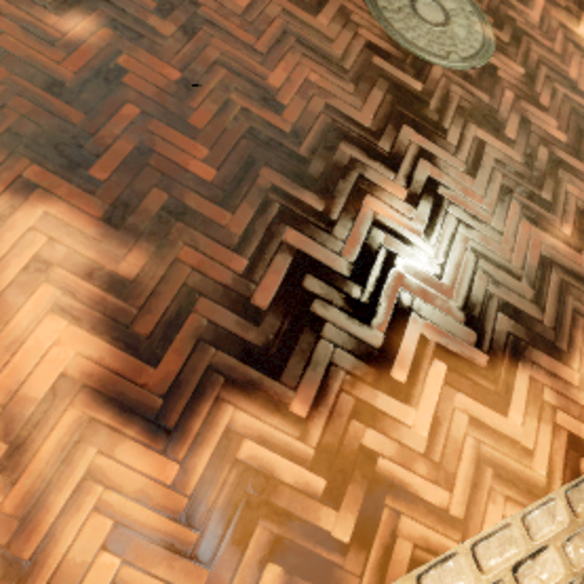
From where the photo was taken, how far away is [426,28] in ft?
14.0

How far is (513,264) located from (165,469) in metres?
2.05

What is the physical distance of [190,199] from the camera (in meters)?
3.11

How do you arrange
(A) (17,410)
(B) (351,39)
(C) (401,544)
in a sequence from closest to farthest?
(A) (17,410)
(C) (401,544)
(B) (351,39)

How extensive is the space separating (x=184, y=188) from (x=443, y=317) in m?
1.37

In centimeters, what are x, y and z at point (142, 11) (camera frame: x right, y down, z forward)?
(-77, -148, 350)

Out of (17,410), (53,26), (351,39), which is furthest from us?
(351,39)

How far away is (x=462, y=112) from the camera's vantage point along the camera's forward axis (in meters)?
4.02

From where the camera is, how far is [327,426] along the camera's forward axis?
9.39ft

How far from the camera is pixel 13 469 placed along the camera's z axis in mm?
2469

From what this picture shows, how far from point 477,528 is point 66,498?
61.6 inches

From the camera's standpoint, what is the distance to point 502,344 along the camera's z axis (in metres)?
3.33

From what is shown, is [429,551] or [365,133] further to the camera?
[365,133]

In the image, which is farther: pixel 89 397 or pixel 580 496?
pixel 580 496

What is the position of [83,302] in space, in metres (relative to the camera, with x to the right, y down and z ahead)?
(-0.77, 0.01, 2.76)

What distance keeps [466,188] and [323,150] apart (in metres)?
0.88

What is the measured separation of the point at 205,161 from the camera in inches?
127

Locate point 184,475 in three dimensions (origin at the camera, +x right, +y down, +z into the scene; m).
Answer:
(-0.35, 0.62, 2.62)

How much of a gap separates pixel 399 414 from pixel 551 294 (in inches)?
48.5

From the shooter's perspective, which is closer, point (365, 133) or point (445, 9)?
point (365, 133)

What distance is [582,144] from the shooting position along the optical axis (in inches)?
170

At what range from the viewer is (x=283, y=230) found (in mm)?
3196

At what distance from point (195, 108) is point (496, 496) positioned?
2.26m
